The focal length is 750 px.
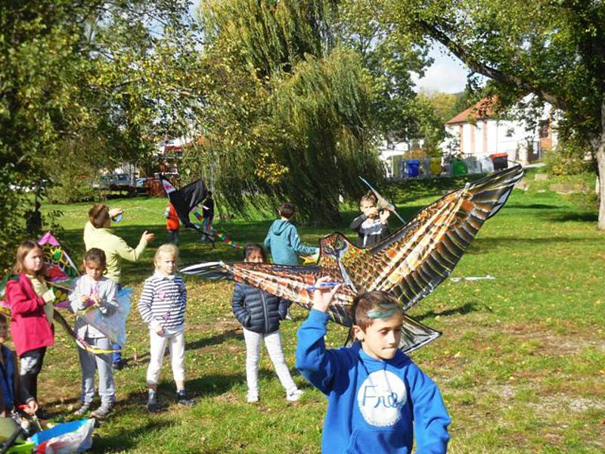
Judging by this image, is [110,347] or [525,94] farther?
[525,94]

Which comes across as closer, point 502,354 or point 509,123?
point 502,354

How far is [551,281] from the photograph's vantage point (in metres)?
15.8

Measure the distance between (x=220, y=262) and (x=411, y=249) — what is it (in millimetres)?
1919

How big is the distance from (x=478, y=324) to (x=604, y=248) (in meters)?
11.9

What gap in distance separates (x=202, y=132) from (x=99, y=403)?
389 inches

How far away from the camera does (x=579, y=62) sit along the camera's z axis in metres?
28.0

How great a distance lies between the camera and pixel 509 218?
108 feet

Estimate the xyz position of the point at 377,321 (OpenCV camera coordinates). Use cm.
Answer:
(37, 46, 366)

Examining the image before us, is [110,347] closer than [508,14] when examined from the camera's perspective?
Yes

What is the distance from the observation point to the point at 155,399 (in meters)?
7.76

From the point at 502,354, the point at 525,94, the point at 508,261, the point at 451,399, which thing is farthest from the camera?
the point at 525,94

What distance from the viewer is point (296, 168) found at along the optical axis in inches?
1037

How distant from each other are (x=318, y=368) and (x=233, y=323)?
349 inches

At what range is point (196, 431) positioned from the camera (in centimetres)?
700

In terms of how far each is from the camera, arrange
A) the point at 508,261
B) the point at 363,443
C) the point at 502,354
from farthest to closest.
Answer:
the point at 508,261, the point at 502,354, the point at 363,443

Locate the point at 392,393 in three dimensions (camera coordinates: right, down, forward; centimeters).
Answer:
(45, 82, 372)

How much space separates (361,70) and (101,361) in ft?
72.4

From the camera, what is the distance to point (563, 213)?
113ft

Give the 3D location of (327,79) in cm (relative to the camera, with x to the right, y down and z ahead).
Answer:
(86, -519, 2650)

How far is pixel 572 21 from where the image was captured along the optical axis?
81.1 feet

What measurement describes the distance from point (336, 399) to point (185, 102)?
42.3ft

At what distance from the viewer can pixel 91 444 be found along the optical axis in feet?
19.7
